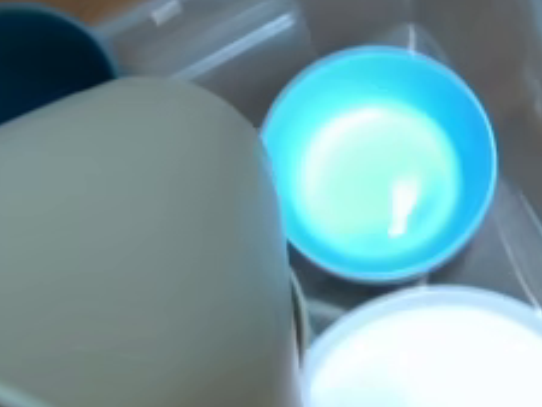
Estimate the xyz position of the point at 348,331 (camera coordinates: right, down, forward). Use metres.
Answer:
(0.041, 0.067, 0.407)

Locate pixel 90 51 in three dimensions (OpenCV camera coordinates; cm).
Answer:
(-6.6, -5.5, 29.5)

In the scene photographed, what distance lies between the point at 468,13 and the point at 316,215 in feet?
0.44

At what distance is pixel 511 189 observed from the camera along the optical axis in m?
0.45

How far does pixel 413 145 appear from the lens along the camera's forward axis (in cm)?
42.7

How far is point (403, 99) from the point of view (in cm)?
42.1

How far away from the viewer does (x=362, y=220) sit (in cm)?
42.5

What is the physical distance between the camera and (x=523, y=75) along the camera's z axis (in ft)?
1.27

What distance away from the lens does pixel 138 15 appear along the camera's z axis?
36.2 cm

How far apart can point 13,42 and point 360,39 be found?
0.666ft

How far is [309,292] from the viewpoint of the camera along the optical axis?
445 millimetres

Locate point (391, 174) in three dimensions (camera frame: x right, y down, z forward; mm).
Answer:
(67, -16, 429)

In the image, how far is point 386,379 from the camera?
0.41 meters

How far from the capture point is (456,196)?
16.02 inches
